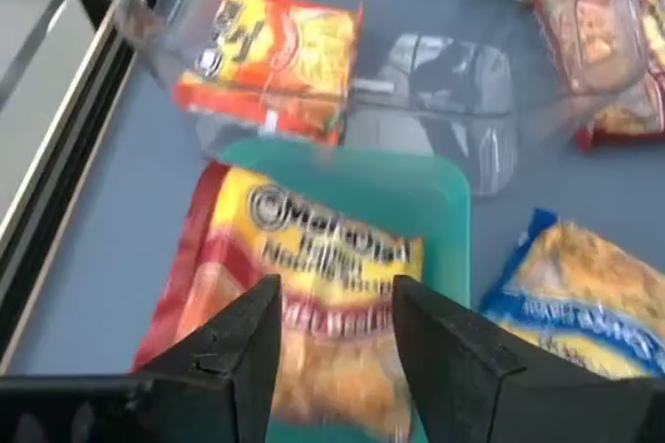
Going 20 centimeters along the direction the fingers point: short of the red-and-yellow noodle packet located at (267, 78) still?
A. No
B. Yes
A
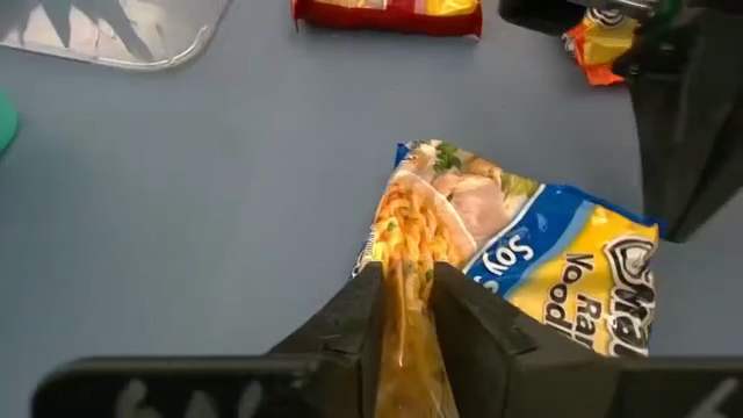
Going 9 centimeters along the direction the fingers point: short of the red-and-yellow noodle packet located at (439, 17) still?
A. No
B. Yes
B
